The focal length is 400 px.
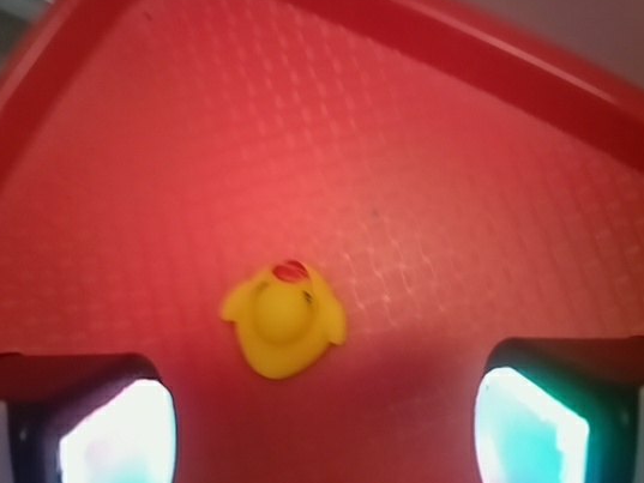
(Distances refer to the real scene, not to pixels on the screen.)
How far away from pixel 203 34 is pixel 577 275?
16.9 centimetres

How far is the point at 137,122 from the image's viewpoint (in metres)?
0.149

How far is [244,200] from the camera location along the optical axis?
0.145 meters

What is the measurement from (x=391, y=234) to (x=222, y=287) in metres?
0.063

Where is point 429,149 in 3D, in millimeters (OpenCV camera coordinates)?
(40, -34, 147)

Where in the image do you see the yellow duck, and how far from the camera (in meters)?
[283, 318], 0.126 meters

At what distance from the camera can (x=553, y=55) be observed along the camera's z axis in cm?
13.4

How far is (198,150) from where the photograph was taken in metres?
0.148

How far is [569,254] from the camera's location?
14.0 centimetres

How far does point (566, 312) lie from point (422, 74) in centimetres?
10.1

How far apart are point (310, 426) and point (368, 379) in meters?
0.025

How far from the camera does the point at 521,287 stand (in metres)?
0.139

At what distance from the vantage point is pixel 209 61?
0.503ft

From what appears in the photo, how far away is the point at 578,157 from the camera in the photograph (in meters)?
0.145

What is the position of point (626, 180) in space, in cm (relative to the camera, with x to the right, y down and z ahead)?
(11.4, -2.3, 14.4)
